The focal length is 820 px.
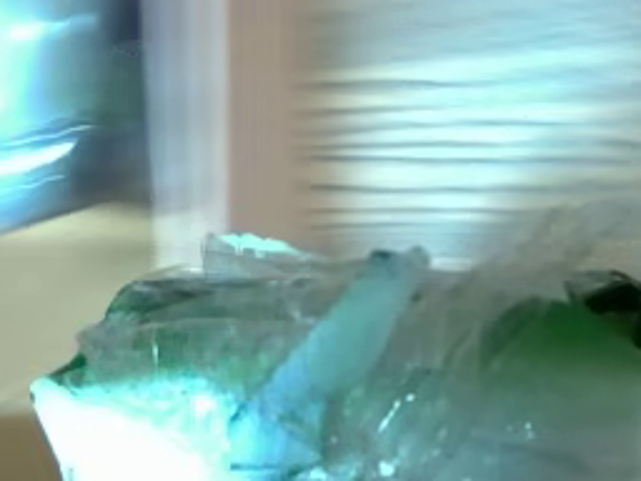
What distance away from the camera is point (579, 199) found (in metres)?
0.27

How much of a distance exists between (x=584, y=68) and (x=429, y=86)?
5.2 centimetres

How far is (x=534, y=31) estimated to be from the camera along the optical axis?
0.27 metres

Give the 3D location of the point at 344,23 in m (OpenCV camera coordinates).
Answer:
(0.009, -0.075, 0.289)

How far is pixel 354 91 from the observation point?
0.29m

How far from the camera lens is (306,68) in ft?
0.96

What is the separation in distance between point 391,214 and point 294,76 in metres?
0.06

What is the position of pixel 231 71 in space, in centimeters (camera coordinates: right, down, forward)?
(-3.1, -6.0, 30.0)

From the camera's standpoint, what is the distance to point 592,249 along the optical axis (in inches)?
10.65

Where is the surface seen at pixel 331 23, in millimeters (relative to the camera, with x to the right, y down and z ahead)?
(5, -76, 290)

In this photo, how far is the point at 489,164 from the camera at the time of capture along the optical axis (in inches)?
10.97

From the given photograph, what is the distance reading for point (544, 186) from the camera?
274 mm

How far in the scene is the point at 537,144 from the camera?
0.900 feet

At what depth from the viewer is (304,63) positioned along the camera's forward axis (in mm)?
293

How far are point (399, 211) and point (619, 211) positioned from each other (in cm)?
7.5

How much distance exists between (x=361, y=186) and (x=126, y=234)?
0.302 ft
